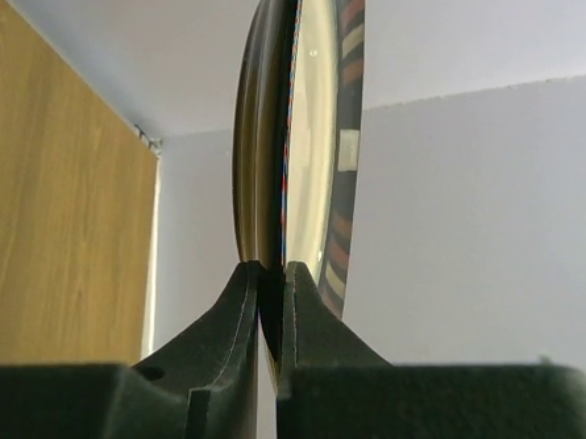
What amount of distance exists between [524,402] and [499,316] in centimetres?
64.6

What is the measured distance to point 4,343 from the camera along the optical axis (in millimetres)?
434

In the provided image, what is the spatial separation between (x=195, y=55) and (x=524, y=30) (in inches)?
15.76

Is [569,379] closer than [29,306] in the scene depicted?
Yes

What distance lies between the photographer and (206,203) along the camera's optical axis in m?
0.763

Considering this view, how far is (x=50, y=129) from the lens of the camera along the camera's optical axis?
0.520 metres

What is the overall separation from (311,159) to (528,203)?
0.500 m

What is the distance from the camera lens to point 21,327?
17.91 inches

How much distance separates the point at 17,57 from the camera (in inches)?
18.91

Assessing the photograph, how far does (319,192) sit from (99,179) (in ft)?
1.329

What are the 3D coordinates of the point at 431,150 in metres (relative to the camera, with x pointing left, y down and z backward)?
(-0.192, -0.096, -0.714)

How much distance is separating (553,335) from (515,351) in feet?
0.157

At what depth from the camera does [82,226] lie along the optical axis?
0.560 m

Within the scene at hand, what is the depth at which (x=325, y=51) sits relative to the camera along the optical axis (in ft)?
0.833

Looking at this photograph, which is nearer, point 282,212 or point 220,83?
point 282,212

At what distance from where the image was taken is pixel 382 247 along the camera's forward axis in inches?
26.96

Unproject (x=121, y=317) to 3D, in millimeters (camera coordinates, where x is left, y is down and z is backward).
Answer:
(206, 117, -624)

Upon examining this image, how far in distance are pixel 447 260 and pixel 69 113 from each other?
0.481m

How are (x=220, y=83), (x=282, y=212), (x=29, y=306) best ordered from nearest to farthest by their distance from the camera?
(x=282, y=212), (x=29, y=306), (x=220, y=83)

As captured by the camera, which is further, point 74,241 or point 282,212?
point 74,241

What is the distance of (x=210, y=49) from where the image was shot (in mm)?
619

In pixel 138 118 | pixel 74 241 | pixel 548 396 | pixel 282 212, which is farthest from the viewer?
pixel 138 118

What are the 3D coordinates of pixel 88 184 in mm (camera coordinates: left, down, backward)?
(229, -39, -578)
